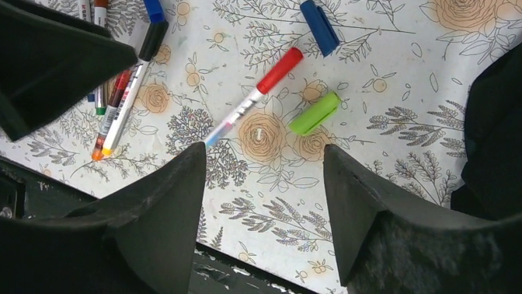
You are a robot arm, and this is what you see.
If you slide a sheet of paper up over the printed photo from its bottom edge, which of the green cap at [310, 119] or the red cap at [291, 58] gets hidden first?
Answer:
the green cap
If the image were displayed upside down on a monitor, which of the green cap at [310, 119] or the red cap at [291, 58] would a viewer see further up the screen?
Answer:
the green cap
